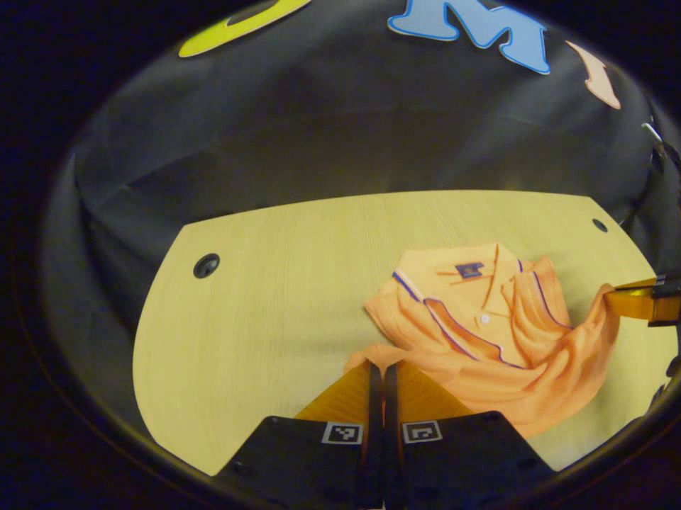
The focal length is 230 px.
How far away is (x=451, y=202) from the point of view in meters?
0.400

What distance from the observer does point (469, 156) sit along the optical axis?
36.0 centimetres

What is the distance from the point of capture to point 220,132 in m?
0.307

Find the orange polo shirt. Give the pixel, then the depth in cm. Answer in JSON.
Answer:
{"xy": [486, 319], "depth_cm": 21.7}

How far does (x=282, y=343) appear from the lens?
247 mm

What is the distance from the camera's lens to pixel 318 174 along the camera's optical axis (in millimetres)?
399

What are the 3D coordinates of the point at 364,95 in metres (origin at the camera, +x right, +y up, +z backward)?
(0.024, 0.293, -0.279)

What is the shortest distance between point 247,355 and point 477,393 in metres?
0.257

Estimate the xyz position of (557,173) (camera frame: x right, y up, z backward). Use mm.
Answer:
(536, 253, -338)

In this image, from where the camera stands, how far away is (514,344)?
0.185m

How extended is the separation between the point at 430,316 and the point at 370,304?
74mm

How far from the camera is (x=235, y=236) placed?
0.400 meters

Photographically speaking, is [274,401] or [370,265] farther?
[370,265]

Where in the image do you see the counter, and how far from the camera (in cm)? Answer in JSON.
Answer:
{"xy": [267, 297], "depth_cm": 29.9}

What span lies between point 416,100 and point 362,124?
0.345 ft

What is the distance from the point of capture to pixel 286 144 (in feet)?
1.139

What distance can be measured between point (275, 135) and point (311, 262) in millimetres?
255

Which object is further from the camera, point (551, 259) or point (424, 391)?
point (551, 259)

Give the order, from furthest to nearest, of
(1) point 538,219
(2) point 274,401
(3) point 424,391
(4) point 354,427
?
(1) point 538,219, (2) point 274,401, (3) point 424,391, (4) point 354,427
